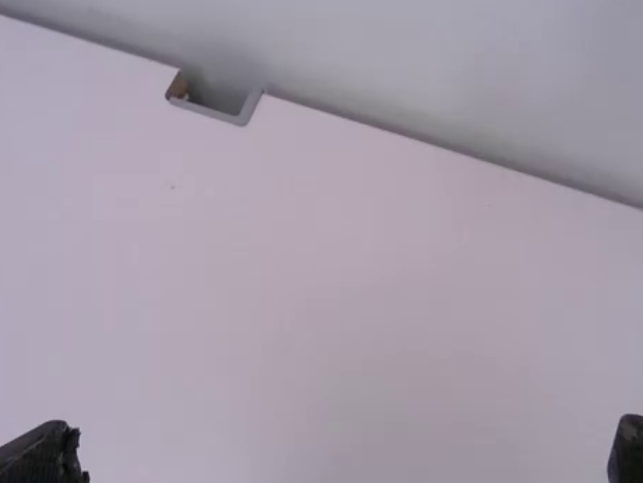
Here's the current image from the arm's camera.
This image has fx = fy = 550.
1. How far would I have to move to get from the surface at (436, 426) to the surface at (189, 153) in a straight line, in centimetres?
24.0 centimetres.
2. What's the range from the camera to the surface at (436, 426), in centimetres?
30.9 centimetres.
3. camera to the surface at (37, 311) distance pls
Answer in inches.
13.3 inches.
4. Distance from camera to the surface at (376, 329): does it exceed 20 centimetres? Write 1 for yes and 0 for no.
1
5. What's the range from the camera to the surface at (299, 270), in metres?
0.348 metres.
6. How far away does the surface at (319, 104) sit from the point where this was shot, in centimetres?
42.6 centimetres.
